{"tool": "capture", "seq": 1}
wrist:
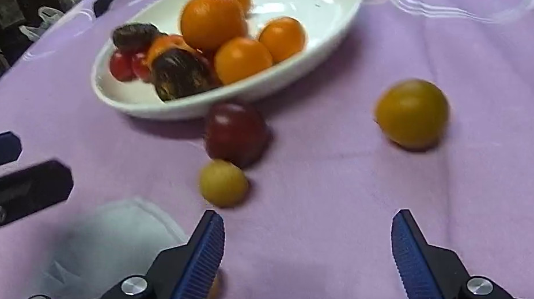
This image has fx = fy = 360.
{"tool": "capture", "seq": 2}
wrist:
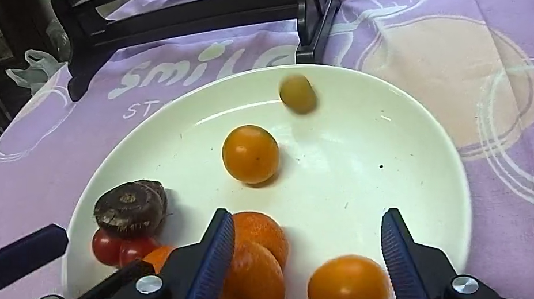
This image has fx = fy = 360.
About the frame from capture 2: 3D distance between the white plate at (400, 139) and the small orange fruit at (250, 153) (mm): 95
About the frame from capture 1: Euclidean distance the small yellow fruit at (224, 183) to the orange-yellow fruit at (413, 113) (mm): 106
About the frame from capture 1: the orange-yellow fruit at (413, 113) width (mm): 41
